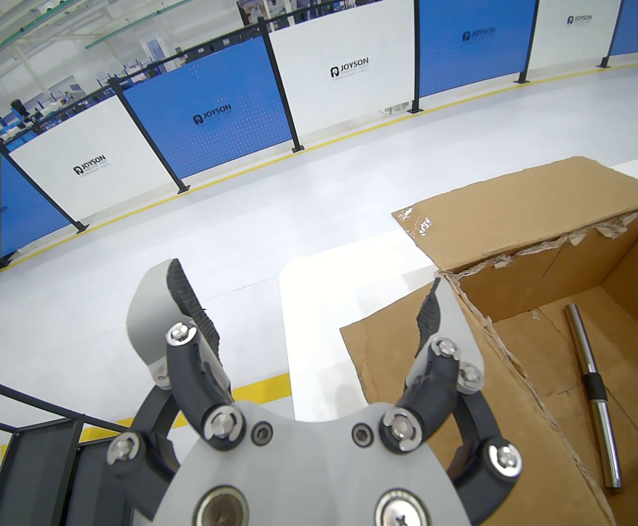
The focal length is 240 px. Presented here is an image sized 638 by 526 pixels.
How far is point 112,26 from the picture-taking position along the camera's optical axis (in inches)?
97.04

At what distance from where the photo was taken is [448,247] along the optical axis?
24.7 cm

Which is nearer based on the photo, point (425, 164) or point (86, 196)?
point (425, 164)

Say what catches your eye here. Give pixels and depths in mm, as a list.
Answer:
- box (523, 219): 245 mm

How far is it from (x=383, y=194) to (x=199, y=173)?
2.10m

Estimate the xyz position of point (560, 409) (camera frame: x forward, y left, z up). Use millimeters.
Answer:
(248, -292, -164)

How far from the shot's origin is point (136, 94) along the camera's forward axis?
207.9 cm

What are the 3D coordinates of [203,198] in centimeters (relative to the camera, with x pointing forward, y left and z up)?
(246.5, 110.4, 72.7)

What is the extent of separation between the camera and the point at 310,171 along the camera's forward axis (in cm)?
227.7

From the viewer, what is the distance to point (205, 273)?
5.419ft

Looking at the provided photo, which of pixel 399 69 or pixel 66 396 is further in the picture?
pixel 399 69

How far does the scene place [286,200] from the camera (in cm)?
201.7

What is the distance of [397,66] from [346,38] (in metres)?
0.62

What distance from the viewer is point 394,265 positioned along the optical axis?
0.46 metres

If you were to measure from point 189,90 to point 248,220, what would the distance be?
1.44 metres

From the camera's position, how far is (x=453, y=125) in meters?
2.25

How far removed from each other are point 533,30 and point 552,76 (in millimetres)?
682

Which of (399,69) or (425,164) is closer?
(425,164)
